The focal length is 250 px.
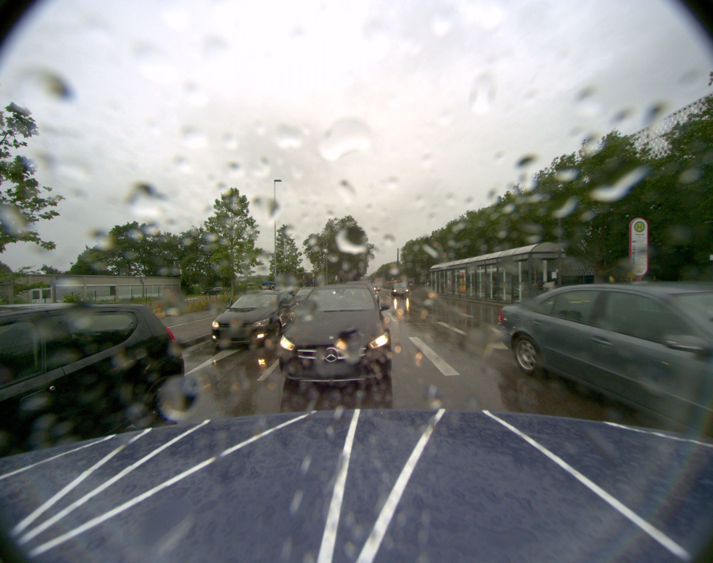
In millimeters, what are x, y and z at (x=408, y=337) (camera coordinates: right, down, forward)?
(1499, 1557, 7383)

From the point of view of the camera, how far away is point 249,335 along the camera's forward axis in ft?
19.8

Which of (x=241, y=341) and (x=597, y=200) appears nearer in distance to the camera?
(x=241, y=341)

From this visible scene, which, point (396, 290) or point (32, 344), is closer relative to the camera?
point (32, 344)

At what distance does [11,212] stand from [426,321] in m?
13.3

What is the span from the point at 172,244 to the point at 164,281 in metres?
11.0

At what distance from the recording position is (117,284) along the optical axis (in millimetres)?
40776

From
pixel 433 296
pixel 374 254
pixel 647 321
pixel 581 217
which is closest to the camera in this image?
pixel 647 321

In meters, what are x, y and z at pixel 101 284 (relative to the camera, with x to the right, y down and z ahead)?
(-39.16, 0.07, 38.27)

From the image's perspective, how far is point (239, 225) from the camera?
18.8 m

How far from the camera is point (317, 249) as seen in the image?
195 ft

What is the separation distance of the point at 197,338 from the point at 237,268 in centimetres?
1506

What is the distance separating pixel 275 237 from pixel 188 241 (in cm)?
3990

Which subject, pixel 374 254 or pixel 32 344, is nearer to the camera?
pixel 32 344

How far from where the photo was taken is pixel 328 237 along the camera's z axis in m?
60.0

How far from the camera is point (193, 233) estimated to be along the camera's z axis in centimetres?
5794

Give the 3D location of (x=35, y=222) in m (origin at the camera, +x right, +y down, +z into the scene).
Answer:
(-9.71, -1.86, 7.53)

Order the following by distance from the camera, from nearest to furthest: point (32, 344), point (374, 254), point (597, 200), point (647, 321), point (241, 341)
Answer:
point (32, 344), point (647, 321), point (241, 341), point (597, 200), point (374, 254)

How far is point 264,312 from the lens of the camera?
23.2 feet

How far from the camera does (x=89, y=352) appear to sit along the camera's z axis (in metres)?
2.62

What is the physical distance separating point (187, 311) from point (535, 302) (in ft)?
49.8

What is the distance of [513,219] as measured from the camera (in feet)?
117

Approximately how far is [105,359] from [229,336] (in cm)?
334
